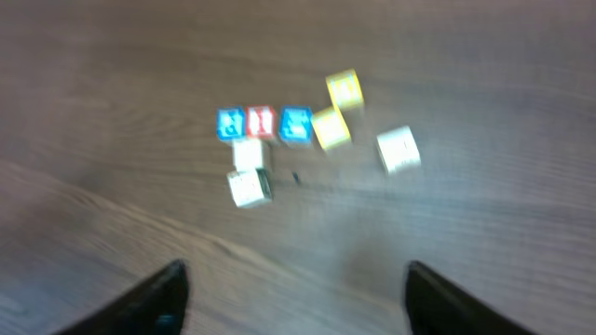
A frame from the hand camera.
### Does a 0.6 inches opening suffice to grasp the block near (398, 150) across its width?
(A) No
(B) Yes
A

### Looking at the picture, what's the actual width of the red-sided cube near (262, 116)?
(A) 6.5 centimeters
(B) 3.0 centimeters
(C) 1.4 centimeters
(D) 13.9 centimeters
B

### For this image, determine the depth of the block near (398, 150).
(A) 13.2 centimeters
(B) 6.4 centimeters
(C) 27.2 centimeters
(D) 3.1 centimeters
C

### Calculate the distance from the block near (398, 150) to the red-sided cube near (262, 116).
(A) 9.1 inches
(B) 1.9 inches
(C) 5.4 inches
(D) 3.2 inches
C

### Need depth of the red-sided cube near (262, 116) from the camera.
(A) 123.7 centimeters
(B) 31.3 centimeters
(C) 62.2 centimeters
B

